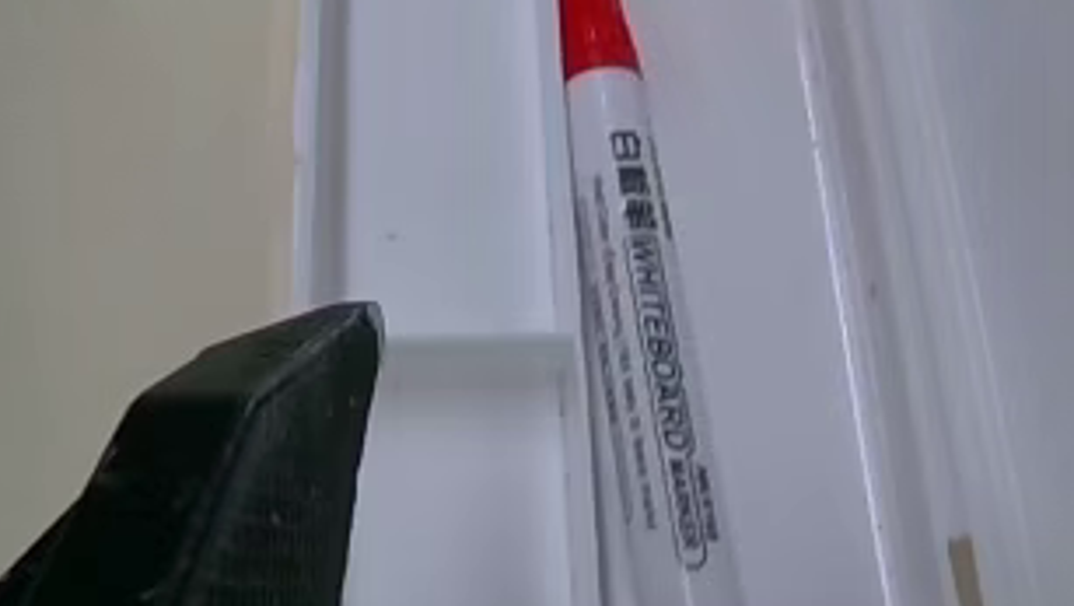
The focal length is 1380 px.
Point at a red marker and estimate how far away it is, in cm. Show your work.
Position in the image: (652, 429)
Endpoints: (586, 334), (683, 317)
Apparent span = √((683 - 586)² + (334 - 317)²) = 98 px
True span ≈ 1.4 cm
Distance from the camera = focal length · true span / apparent span = 1380 · 1.4 / 98 = 19.7 cm
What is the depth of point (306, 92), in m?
0.210
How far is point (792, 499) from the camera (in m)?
0.197
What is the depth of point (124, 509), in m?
0.070
